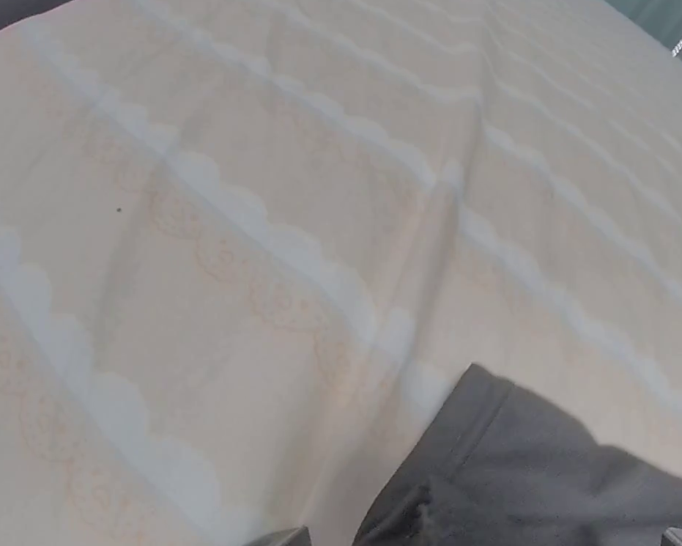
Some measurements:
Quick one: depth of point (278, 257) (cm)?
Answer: It's about 14.5 cm away.
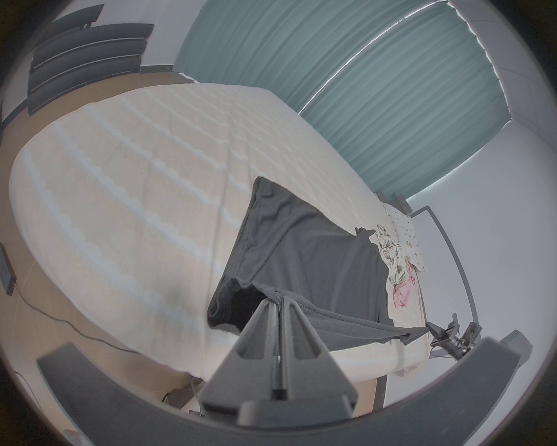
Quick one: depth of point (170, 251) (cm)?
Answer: It's about 15.3 cm away.
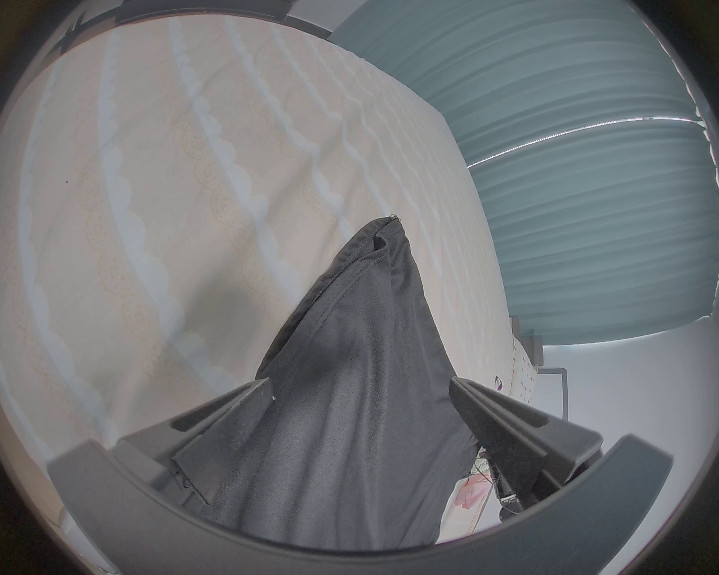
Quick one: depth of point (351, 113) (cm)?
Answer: It's about 22.3 cm away.
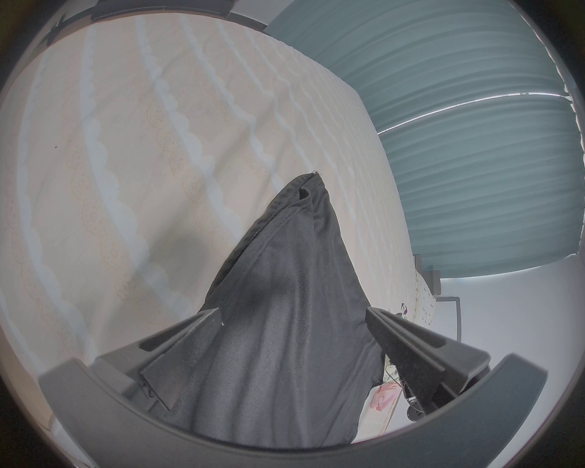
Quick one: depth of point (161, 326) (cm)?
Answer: It's about 8.7 cm away.
